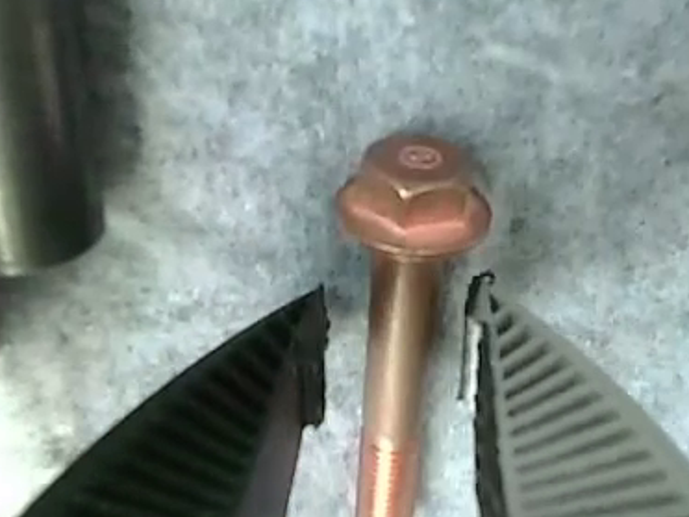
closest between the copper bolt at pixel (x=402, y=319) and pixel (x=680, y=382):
the copper bolt at pixel (x=402, y=319)
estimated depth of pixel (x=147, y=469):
9.3 centimetres
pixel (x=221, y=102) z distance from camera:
10.7 centimetres
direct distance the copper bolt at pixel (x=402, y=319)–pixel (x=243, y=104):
3.7 centimetres
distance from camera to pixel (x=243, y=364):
10.8 centimetres
